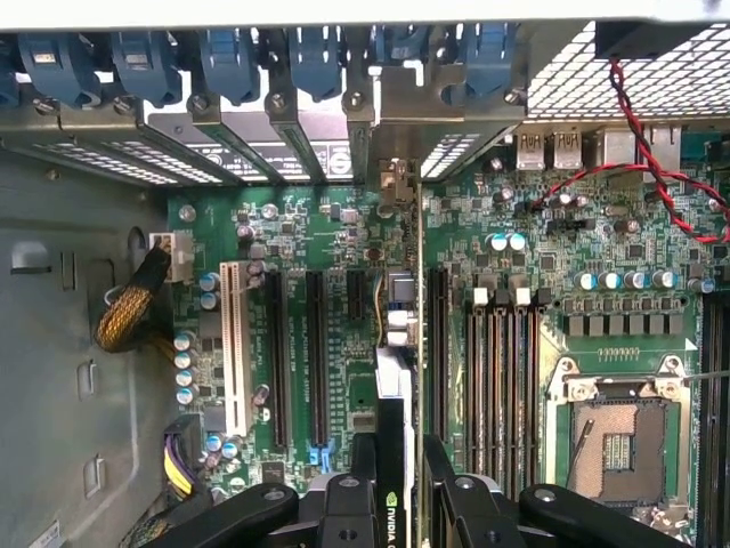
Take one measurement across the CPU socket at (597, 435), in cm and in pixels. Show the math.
Actual span ≈ 7.7 cm
Edge pixels: (545, 435), (689, 435)
Span in pixels = 689 − 545 = 144 px
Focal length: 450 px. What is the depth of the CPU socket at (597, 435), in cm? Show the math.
Depth = focal length × actual span / span in pixels = 450 × 7.7 / 144 = 24.1 cm
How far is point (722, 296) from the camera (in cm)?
22.5
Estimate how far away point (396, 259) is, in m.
0.23
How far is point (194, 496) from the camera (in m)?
0.18
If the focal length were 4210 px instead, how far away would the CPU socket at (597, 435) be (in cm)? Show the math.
Depth = focal length × actual span / span in pixels = 4210 × 7.7 / 144 = 225.1 cm
